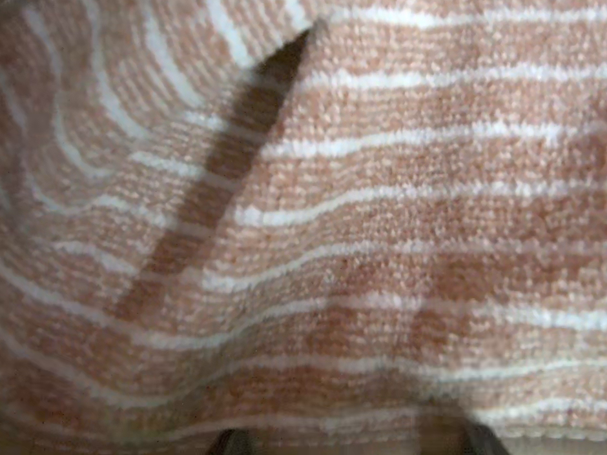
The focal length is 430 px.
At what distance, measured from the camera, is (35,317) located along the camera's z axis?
10.2cm

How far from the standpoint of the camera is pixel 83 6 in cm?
8.8

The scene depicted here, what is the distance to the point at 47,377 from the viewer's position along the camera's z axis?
10.1cm

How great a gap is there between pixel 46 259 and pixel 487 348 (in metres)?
0.095

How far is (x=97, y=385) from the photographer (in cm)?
10.0

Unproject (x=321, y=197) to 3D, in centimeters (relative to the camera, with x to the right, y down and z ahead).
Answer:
(0.4, -0.6, 9.0)

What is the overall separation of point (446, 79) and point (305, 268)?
48 millimetres

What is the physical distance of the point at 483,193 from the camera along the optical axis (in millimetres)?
84

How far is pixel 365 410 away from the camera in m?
0.092

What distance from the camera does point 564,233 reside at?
78mm

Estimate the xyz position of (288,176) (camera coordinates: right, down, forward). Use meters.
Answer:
(-0.002, -0.010, 0.088)

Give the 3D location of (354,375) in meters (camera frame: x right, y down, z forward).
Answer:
(0.011, 0.029, 0.092)

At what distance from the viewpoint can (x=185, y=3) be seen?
8.2 centimetres

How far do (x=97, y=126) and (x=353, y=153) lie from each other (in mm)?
52

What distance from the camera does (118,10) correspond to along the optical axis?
0.282 ft

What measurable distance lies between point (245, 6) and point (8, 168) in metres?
0.059

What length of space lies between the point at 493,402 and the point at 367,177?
5.0 cm
